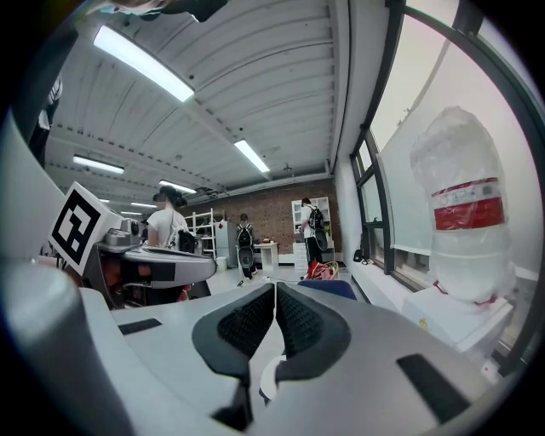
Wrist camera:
farther of the spot at (x=213, y=249) and the spot at (x=273, y=152):
spot at (x=213, y=249)
farther of the spot at (x=186, y=142) and the spot at (x=231, y=216):
spot at (x=231, y=216)
distance from camera to the spot at (x=379, y=295) (m):
1.10
the spot at (x=363, y=232) to the spot at (x=186, y=142) dist (m):
4.03
the spot at (x=287, y=186) z-depth (m):
4.08
viewer distance to the spot at (x=363, y=232) (m):
2.32
spatial distance the spot at (x=213, y=249) to the spot at (x=231, y=216) (m):
1.34
dist the spot at (x=287, y=186) to the spot at (x=379, y=295) (m):
3.62
